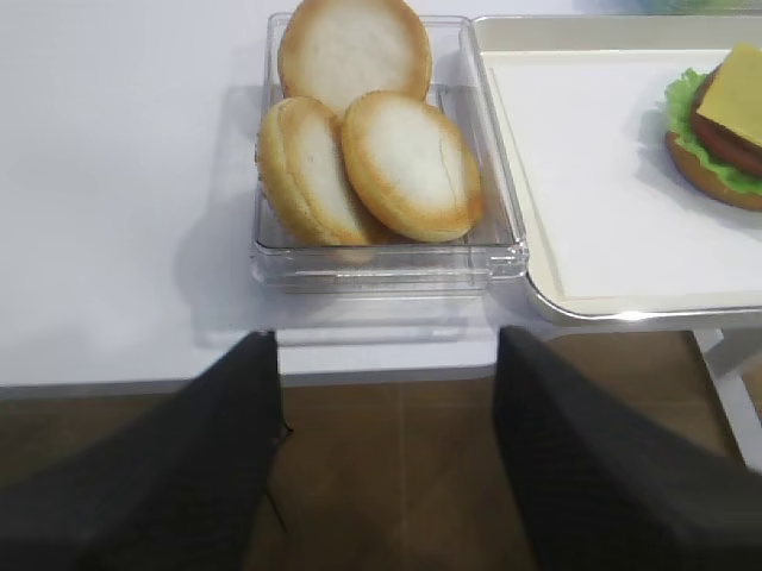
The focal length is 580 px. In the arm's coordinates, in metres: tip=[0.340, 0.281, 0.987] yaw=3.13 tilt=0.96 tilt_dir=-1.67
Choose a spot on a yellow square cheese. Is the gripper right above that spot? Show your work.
Yellow square cheese: at (731, 104)
Going straight down, the gripper lands at: (338, 527)
Gap right in the image ≈ 0.229 m
Gap up in the image ≈ 0.231 m
Image right, in the arm's axes = (cos(yaw), sin(yaw)) = (cos(3.13), sin(3.13)) = (-1.000, 0.012)
Image up, in the arm's axes = (-sin(yaw), cos(yaw)) = (-0.012, -1.000)
Move = gap right · image right + gap up · image up = 0.229 · (-1.000, 0.012) + 0.231 · (-0.012, -1.000) = (-0.232, -0.228) m
Target = tip + move = (0.340, 0.281) + (-0.232, -0.228) = (0.108, 0.053) m
Distance to move = √((-0.232)² + (-0.228)²) = 0.325 m
Lined up (within 0.02 m)? 0.325 ≥ 0.02, so no
